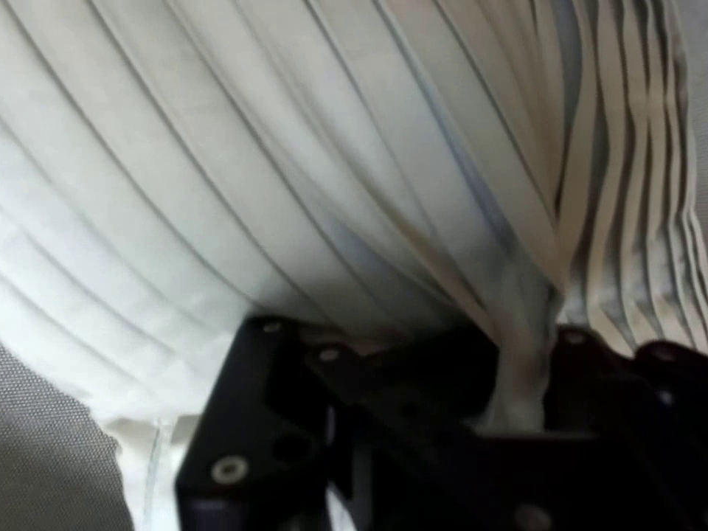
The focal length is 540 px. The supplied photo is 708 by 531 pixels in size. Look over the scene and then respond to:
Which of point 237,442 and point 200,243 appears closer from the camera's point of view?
point 237,442

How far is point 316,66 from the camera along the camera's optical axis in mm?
130

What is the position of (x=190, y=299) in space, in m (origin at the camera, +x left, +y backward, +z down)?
(0.042, -0.142, 0.009)

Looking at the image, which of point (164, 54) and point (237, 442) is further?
point (164, 54)

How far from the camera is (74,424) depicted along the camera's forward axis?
229 mm

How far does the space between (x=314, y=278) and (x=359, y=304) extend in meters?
0.014

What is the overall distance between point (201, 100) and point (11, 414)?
170 mm

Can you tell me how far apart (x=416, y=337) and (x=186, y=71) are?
0.294 ft

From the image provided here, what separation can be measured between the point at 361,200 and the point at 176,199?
0.146ft

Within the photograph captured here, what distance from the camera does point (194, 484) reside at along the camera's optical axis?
0.269 feet

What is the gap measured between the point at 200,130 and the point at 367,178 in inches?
1.63

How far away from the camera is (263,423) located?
0.318ft

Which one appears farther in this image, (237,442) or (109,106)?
(109,106)

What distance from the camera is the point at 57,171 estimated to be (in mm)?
133

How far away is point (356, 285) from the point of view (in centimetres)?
14.4

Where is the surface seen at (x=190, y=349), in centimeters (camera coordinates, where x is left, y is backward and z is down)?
(4.4, -14.8, 2.3)

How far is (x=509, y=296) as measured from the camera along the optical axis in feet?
0.483

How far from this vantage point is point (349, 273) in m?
0.142

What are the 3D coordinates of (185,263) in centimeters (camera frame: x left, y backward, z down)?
(4.2, -13.8, 0.0)

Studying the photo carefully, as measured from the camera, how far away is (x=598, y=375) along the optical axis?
10.5 cm
